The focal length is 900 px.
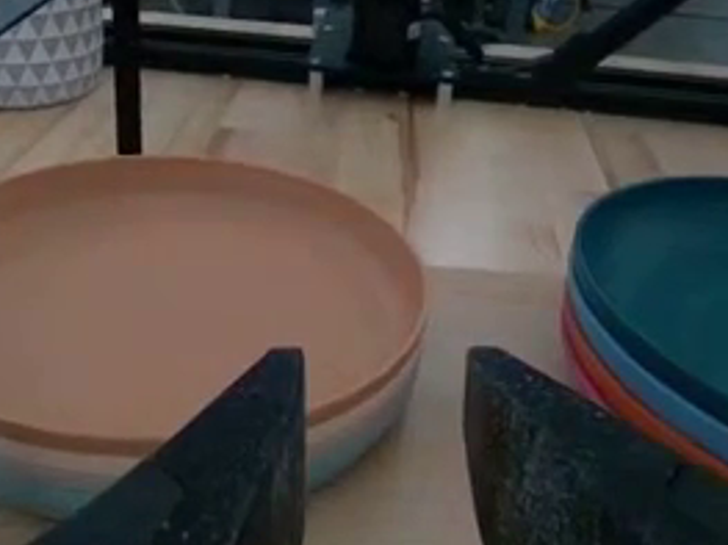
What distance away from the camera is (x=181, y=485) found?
0.229 ft

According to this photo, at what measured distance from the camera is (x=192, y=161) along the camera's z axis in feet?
1.24

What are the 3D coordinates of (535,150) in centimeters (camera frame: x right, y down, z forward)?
(12.6, -9.1, 66.9)

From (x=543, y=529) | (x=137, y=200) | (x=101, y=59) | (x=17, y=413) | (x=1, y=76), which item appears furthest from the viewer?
(x=101, y=59)

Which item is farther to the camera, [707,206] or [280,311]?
[707,206]

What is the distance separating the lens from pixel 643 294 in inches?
13.19

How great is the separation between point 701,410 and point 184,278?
194 mm

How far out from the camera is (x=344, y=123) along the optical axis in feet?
2.22

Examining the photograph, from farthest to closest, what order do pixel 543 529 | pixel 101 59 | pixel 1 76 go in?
pixel 101 59 > pixel 1 76 > pixel 543 529

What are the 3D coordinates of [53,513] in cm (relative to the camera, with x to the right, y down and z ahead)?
(-8.6, 6.7, 24.7)

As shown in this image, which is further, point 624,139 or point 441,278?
point 624,139

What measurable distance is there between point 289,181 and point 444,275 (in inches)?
3.26

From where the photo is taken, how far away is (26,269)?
1.078 ft

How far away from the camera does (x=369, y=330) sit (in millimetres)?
316

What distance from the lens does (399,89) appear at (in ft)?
2.48

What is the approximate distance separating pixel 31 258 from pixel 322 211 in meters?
0.12

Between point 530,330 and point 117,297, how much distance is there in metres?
0.16

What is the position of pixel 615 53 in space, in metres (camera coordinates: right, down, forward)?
(0.221, -0.194, 0.797)

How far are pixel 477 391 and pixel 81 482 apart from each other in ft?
0.54

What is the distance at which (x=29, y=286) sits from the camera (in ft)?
1.05

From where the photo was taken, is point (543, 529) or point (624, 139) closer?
point (543, 529)

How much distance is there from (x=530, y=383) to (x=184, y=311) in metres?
0.25

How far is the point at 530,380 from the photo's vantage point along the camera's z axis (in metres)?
0.10
